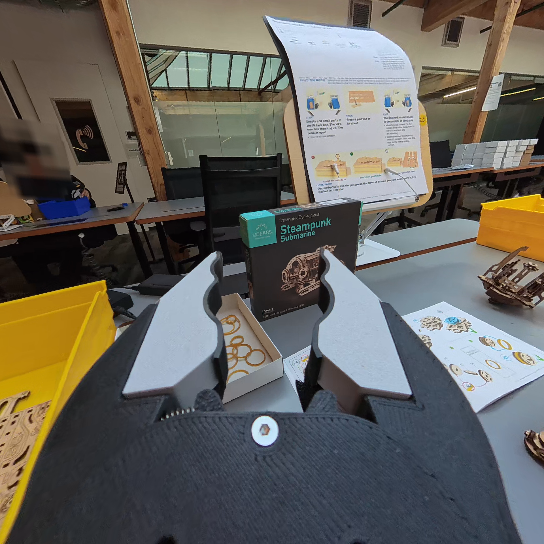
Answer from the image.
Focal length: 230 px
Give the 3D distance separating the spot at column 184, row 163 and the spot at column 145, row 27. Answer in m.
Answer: 1.58
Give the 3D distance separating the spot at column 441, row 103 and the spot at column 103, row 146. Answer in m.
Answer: 6.39
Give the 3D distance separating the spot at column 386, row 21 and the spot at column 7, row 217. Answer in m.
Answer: 5.72
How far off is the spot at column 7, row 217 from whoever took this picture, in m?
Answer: 1.42
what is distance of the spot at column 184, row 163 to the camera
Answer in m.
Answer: 3.84
